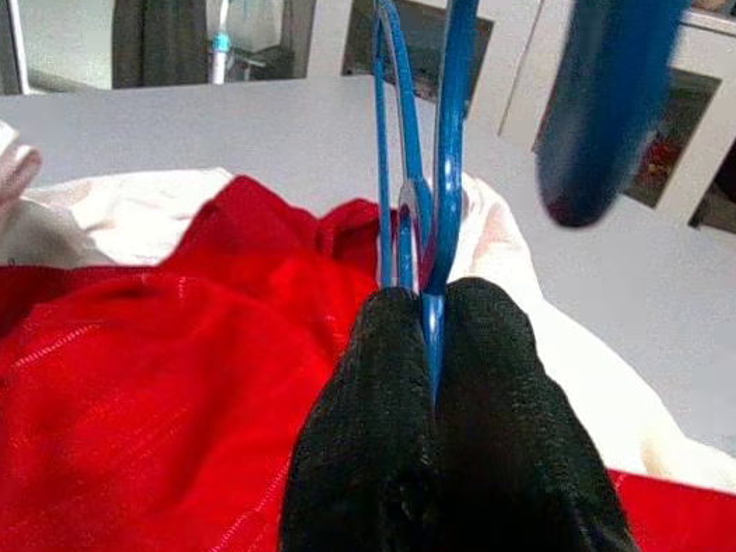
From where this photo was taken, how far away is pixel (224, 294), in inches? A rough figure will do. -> 8
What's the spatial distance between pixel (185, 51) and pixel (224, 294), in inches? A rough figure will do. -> 52
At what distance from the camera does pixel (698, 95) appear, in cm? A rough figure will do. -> 93
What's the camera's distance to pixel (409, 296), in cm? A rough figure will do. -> 9
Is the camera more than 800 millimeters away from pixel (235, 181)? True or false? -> false
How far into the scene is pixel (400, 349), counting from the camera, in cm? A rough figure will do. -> 7
